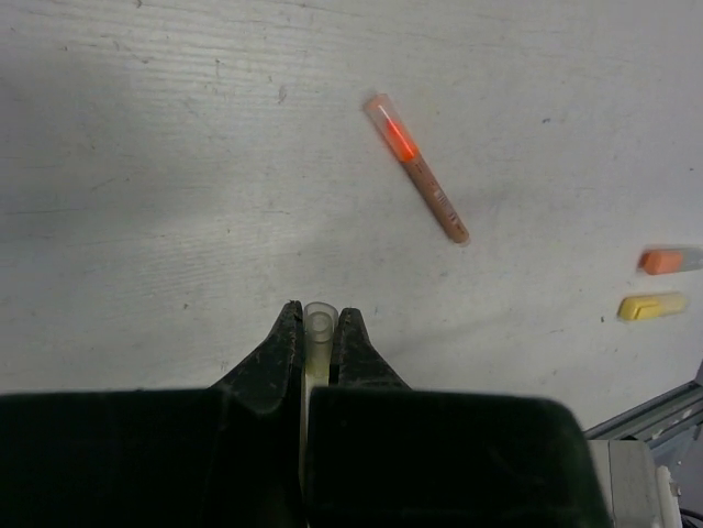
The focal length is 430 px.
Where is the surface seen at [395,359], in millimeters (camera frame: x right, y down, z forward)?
(38, 66, 313)

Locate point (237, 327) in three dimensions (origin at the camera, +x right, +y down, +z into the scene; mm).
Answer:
(-60, 33, 244)

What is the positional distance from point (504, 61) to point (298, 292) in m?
0.192

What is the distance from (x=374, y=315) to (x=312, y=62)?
15.7 cm

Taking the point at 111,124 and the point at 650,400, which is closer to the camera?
the point at 111,124

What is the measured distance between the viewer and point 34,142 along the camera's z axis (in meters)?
0.173

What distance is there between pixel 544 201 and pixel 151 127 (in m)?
0.277

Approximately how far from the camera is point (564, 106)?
304 millimetres

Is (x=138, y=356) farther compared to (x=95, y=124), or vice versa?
(x=138, y=356)

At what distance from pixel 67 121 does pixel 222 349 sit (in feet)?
0.441

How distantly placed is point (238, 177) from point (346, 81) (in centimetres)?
7.5

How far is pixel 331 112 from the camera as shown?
0.226m

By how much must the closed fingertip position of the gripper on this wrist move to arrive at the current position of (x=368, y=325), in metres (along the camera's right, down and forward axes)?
(0.022, 0.021, 0.140)

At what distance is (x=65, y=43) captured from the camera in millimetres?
167

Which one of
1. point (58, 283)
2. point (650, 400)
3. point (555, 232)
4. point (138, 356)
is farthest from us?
point (650, 400)

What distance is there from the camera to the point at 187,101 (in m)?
0.193

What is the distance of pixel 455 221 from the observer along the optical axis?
0.279m

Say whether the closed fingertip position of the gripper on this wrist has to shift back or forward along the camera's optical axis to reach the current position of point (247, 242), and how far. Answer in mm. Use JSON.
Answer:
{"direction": "forward", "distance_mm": 80}

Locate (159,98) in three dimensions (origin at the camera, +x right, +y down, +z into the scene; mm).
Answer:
(-81, -74, 188)

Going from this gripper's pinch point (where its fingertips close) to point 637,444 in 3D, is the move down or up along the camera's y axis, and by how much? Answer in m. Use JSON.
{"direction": "down", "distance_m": 0.058}

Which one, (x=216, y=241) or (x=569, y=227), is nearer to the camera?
(x=216, y=241)

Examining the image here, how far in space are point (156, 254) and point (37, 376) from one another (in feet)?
0.263

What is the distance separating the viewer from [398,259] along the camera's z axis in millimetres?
282

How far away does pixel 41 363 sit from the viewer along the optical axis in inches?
7.97

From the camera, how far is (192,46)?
187mm

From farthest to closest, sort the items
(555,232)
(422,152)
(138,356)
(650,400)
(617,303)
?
(650,400) → (617,303) → (555,232) → (422,152) → (138,356)

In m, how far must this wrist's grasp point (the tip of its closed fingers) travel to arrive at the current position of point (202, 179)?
0.104
